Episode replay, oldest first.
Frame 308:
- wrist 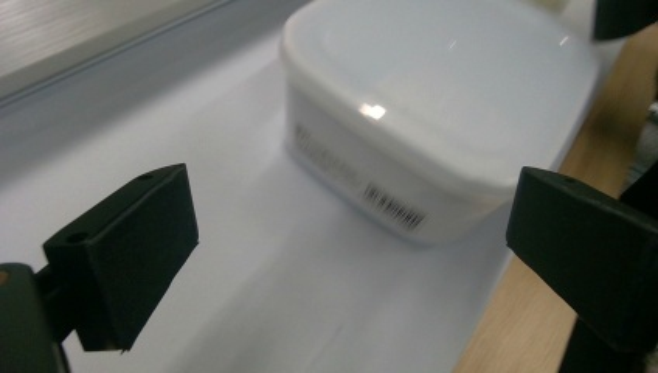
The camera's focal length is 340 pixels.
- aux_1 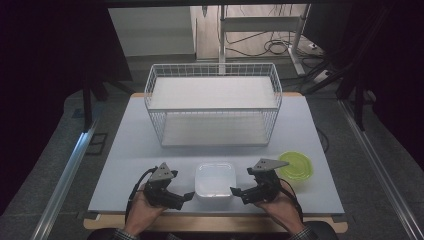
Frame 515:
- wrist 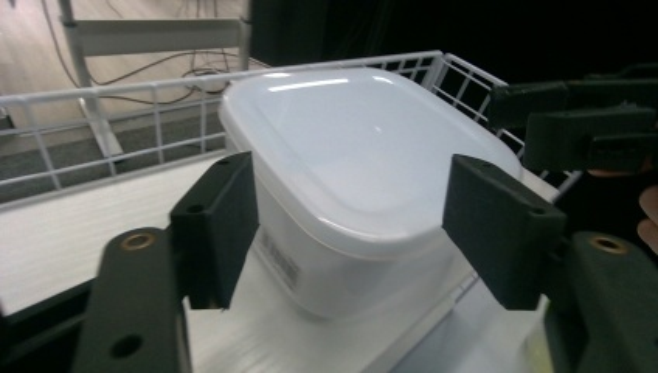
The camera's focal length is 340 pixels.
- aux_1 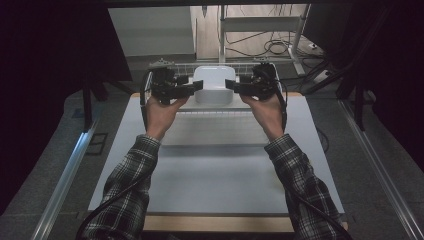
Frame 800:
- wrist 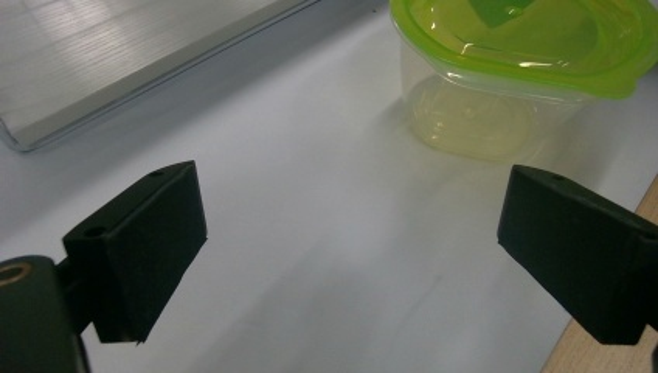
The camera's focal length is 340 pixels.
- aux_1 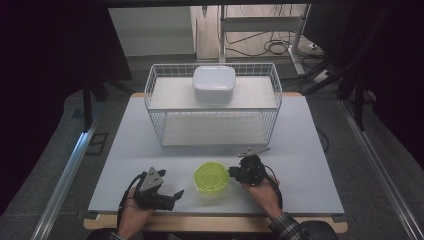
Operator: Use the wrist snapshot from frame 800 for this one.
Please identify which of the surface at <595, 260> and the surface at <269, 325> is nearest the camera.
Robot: surface at <595, 260>
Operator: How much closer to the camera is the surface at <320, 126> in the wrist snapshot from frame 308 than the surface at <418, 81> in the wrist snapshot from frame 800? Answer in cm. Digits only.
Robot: 6.6
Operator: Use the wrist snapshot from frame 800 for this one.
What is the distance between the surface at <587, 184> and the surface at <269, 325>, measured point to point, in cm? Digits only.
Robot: 16.4
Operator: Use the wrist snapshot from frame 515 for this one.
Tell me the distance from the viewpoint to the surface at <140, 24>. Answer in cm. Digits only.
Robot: 131.8
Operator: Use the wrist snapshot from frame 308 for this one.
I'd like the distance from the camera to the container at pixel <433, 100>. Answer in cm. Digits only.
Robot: 12.3
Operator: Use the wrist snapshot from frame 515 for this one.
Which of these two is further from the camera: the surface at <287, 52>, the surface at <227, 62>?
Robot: surface at <227, 62>
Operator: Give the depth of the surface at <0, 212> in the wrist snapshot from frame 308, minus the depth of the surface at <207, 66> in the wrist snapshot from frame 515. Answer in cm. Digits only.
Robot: -187.1
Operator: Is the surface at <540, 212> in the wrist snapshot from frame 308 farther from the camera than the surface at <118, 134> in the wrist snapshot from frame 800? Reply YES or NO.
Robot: NO
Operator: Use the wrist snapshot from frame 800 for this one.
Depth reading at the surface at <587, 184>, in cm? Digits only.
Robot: 16.5
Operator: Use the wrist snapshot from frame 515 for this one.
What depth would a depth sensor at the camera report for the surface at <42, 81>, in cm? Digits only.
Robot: 149.2
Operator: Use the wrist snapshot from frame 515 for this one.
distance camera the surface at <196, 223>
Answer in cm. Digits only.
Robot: 7.5
